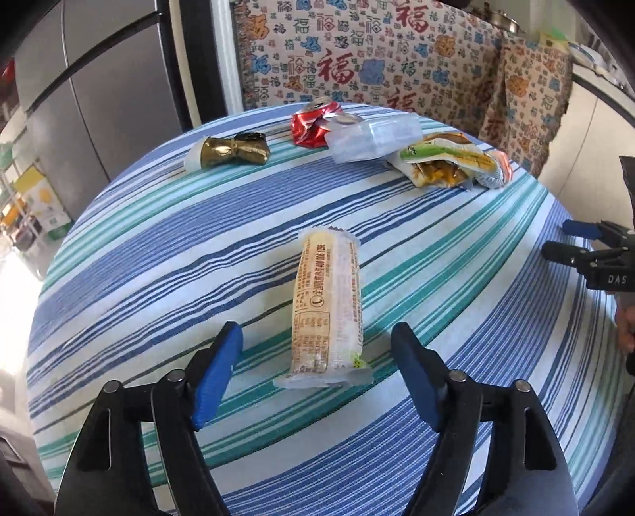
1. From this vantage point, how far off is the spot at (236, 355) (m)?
around 0.107 m
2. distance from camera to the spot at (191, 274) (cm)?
around 14.8 cm
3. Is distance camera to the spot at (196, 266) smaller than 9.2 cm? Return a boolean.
false
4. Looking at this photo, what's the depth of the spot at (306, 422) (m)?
around 0.097 m
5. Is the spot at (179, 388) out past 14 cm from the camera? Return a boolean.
false
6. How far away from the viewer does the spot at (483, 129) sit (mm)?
around 711 mm
